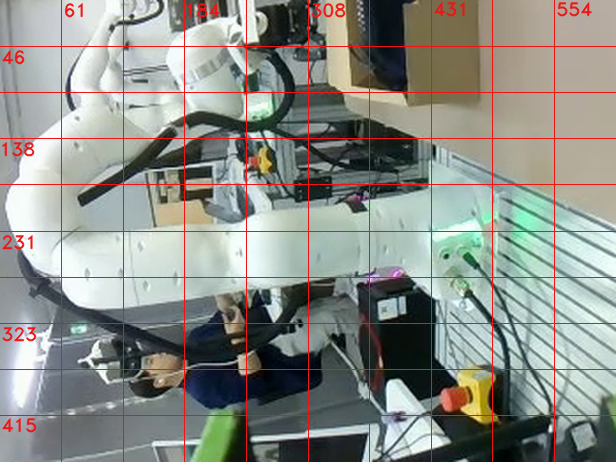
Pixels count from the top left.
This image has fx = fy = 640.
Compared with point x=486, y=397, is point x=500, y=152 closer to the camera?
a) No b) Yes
b)
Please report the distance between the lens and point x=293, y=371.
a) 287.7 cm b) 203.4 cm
a)
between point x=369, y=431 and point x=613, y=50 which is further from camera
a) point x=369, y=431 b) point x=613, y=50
a)
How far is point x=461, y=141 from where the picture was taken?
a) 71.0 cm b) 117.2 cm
a)
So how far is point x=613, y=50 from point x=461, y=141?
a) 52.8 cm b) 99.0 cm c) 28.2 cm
c)
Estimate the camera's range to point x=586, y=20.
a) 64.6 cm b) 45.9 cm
b)
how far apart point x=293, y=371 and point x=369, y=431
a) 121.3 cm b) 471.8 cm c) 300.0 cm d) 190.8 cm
d)
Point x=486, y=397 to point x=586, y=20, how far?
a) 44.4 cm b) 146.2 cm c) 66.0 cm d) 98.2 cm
c)
